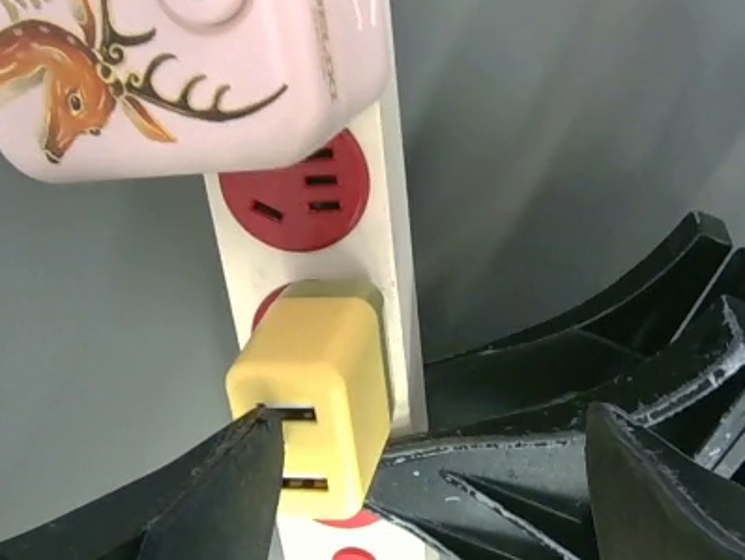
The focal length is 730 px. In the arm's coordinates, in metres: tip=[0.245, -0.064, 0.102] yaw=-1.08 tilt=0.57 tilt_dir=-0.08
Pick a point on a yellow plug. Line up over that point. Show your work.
Yellow plug: at (311, 364)
Spot straight below the gripper: (337, 282)
Error right in the image: about -0.021 m
Error up in the image: about 0.011 m (measured parallel to the ground, though from here the point appears below the landing spot)
Image right, in the arm's axes = (cos(yaw), sin(yaw)) = (cos(-1.08), sin(-1.08)) = (0.471, -0.882)
Image up, in the arm's axes = (-sin(yaw), cos(yaw)) = (0.882, 0.471)
Move = error right * image right + error up * image up = -0.021 * (0.471, -0.882) + 0.011 * (0.882, 0.471) = (0.000, 0.024) m
Goal = tip + move = (0.245, -0.064) + (0.000, 0.024) = (0.245, -0.040) m
Distance to move = sqrt(0.000^2 + 0.024^2) = 0.024 m
Lined up already (within 0.02 m)? 0.024 >= 0.02, so no
